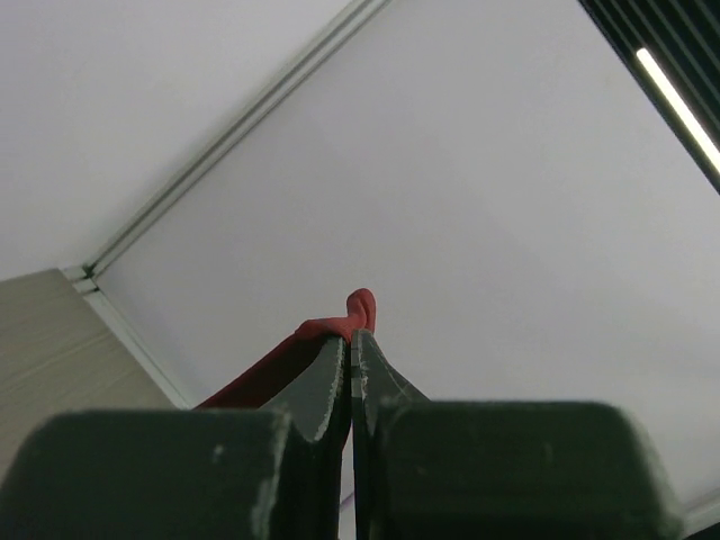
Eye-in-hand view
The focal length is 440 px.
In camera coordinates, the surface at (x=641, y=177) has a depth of 26.6 in.
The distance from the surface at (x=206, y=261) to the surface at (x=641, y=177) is 29.6 in.
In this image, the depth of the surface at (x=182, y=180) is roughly 30.9 in.
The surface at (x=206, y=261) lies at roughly 32.8 in from the camera.
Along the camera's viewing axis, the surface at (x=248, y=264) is 32.3 in out.
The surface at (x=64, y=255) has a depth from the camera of 30.3 in.
